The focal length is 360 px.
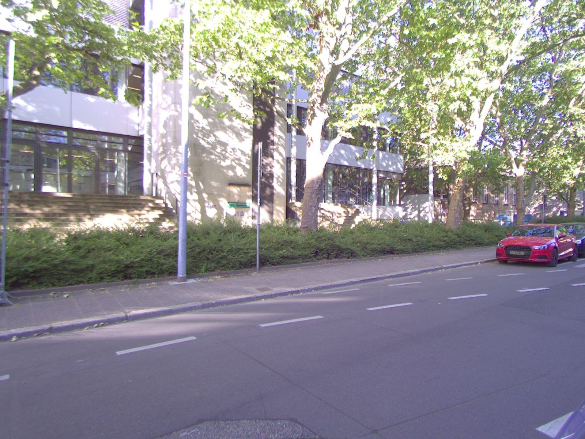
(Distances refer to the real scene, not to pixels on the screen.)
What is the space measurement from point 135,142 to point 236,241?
18266 millimetres

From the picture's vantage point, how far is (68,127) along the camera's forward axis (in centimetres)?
1822

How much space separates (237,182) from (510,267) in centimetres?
1229

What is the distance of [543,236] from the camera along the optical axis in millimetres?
12087

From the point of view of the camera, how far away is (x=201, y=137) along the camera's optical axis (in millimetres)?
16972

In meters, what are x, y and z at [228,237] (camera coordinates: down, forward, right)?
(0.46, 9.94, -1.73)

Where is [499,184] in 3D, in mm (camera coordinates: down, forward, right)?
(-4275, 45411, 26492)

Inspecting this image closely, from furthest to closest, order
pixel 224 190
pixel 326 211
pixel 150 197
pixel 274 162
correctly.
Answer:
pixel 326 211, pixel 274 162, pixel 224 190, pixel 150 197

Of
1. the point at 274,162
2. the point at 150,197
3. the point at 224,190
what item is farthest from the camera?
the point at 274,162

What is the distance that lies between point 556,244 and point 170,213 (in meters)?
14.3

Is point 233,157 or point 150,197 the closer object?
point 150,197

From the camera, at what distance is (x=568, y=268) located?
10.9 meters

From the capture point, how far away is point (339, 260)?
11.2 m

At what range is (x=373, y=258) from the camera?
40.3 ft

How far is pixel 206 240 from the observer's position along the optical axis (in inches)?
368

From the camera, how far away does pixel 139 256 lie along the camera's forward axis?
800 centimetres

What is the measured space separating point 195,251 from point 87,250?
7.48 ft

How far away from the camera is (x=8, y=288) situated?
258 inches

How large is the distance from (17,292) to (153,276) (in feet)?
7.54

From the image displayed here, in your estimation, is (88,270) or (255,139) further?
(255,139)

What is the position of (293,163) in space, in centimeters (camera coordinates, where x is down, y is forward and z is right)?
(-317, 2143, 6)

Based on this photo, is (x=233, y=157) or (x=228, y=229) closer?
(x=228, y=229)

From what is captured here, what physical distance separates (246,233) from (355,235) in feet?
14.2
